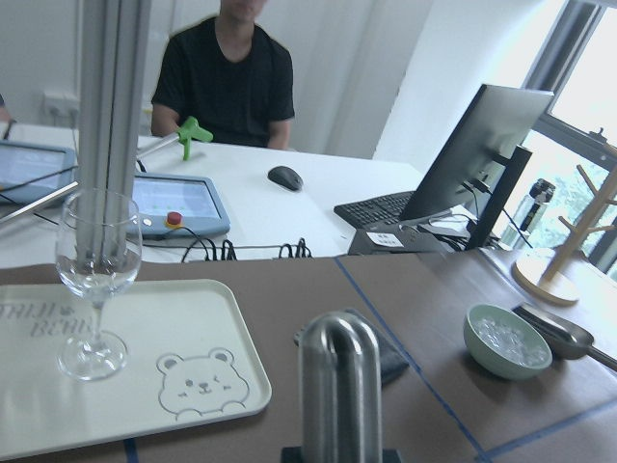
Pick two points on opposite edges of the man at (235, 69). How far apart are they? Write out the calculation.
Real span ≈ 45.8 cm
Edge pixels: (162, 62), (292, 76)
Span in pixels = √((292 − 162)² + (76 − 62)²) = 131 px
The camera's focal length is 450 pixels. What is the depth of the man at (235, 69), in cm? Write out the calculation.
Distance from the camera = focal length × real span ÷ span in pixels = 450 × 45.8 ÷ 131 = 157.3 cm
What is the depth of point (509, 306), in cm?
88.4
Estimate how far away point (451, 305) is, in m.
0.823
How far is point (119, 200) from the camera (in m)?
0.426
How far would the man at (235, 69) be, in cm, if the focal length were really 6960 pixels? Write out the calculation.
Distance from the camera = focal length × real span ÷ span in pixels = 6960 × 45.8 ÷ 131 = 2433.3 cm
